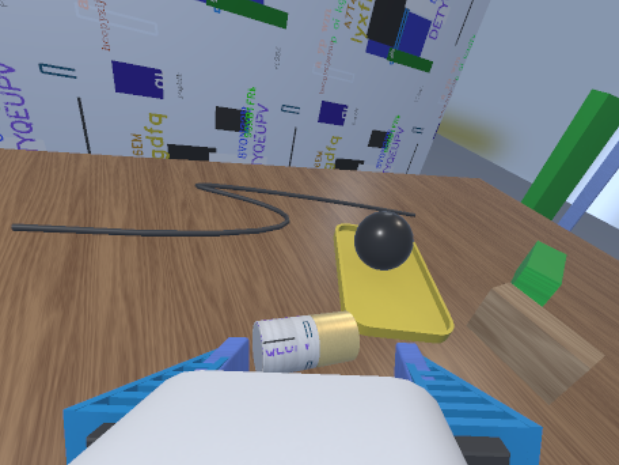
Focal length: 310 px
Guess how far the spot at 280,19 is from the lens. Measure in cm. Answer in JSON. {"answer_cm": 56.1}
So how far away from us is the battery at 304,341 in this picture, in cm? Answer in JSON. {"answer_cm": 18.1}
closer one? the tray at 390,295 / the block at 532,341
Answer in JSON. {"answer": "block"}
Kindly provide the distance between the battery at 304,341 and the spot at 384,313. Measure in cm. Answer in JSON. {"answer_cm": 9.7}
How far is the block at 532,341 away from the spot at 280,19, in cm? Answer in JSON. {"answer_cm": 59.2}
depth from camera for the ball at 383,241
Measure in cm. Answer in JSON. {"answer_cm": 26.8}
